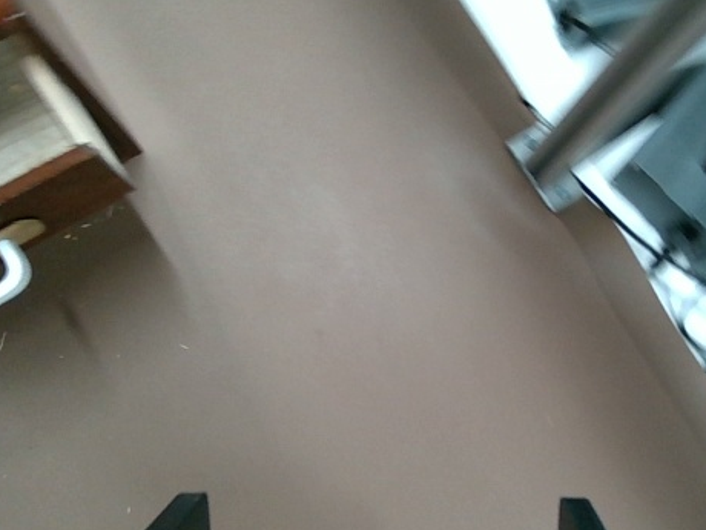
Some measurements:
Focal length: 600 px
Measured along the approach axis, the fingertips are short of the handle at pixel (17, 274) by 22.0 centimeters.
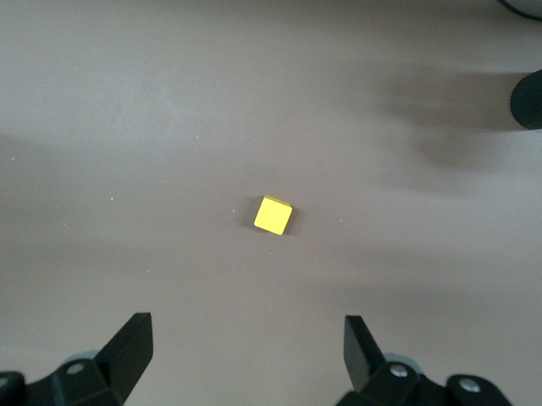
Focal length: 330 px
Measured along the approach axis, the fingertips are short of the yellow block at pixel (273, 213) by 37.9 centimeters.
